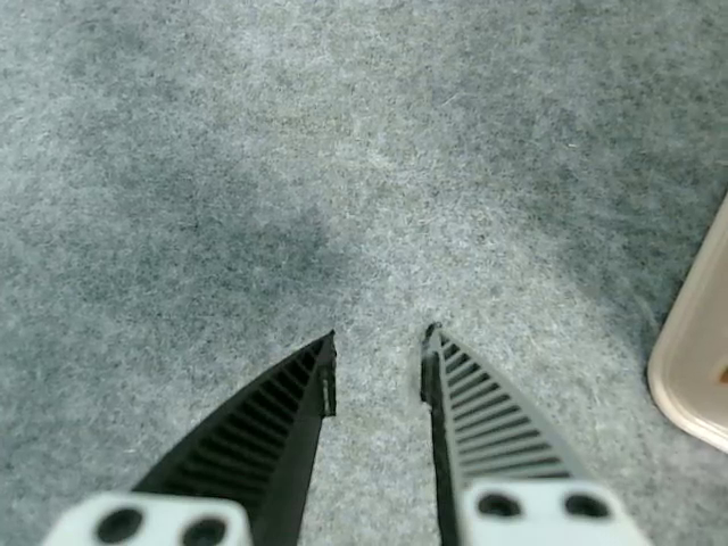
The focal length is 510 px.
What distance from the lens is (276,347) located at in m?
0.168

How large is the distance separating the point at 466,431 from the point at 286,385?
0.133 feet

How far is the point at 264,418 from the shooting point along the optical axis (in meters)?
0.100

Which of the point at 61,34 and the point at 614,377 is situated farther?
the point at 61,34

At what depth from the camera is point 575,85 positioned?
0.580 ft

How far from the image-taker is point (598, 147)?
173 mm

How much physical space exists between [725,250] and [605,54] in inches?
3.03

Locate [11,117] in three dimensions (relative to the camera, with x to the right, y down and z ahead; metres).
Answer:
(-0.125, -0.055, 0.183)

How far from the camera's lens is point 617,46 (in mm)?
178

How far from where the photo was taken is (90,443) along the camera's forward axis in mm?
166

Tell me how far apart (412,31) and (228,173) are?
8.2 cm

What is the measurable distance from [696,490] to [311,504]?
11.8 centimetres

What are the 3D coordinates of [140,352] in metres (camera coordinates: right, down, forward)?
(-0.073, 0.026, 0.169)

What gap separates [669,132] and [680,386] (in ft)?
0.274

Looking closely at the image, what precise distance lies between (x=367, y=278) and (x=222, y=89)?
8.5 cm

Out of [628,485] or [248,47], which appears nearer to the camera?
[628,485]

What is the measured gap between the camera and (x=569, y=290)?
16.7 centimetres

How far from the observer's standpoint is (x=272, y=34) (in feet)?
0.604

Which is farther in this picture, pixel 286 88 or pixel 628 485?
pixel 286 88

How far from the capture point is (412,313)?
0.167 metres

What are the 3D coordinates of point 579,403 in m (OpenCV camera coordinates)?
(0.068, 0.041, 0.161)
